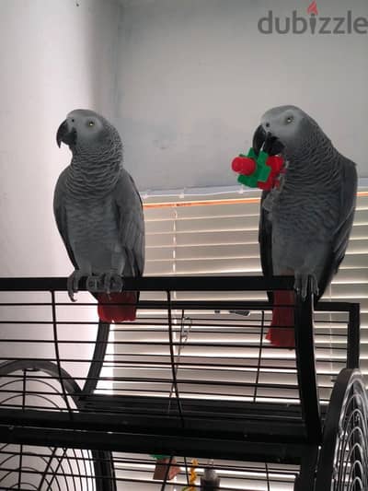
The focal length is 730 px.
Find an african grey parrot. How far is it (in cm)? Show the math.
Location: (303, 209)
Edges: (293, 345), (304, 113)
Apparent size = √((304 − 293)² + (345 − 113)²) = 232 px
Physical size ≈ 34.7 cm
Distance from the camera = focal length × physical size / apparent size = 730 × 34.7 / 232 = 109.2 cm
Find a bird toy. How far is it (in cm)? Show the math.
Location: (258, 169)
Edges: (231, 166), (282, 172)
Apparent size = √((282 − 231)² + (172 − 166)²) = 51 px
Physical size ≈ 6.9 cm
Distance from the camera = focal length × physical size / apparent size = 730 × 6.9 / 51 = 98.8 cm
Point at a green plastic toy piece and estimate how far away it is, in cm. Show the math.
Location: (258, 170)
Edges: (249, 187), (262, 150)
Apparent size = √((262 − 249)² + (187 − 150)²) = 39 px
Physical size ≈ 5.2 cm
Distance from the camera = focal length × physical size / apparent size = 730 × 5.2 / 39 = 97.3 cm
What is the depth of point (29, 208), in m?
1.227
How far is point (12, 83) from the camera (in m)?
1.190
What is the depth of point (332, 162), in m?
1.101
